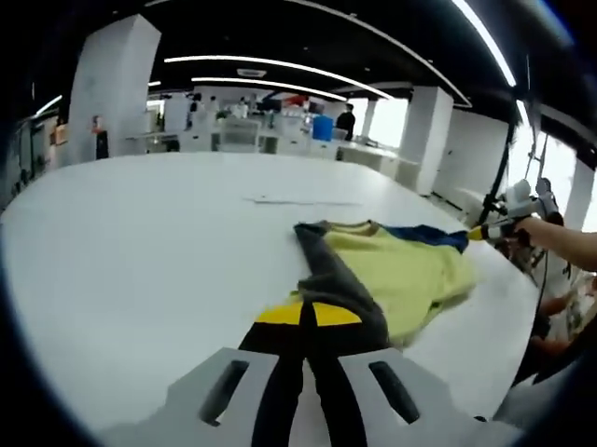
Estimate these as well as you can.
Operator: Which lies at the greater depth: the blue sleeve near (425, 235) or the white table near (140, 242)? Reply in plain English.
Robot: Given the blue sleeve near (425, 235) and the white table near (140, 242), the farther one from the lens is the blue sleeve.
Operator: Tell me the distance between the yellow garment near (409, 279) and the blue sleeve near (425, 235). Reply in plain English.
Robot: Measured point to point, the yellow garment near (409, 279) and the blue sleeve near (425, 235) are 17.9 centimetres apart.
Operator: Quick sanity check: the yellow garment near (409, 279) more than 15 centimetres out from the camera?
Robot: Yes
